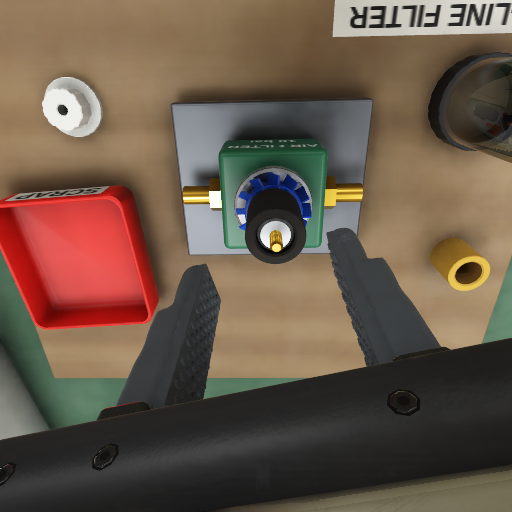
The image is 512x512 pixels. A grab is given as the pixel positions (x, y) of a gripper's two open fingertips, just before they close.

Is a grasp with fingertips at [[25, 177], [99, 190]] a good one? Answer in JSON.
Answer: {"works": false, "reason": "misses"}

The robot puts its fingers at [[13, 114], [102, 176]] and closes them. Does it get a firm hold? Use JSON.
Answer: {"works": false, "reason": "misses"}

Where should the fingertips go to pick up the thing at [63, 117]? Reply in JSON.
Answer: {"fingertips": [[37, 110], [107, 105]]}

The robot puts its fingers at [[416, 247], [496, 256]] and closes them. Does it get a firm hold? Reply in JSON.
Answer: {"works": true}

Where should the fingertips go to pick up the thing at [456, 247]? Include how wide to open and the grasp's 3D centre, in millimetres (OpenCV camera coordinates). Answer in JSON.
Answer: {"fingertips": [[426, 279], [481, 235]], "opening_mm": 52, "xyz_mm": [158, 2, 288]}

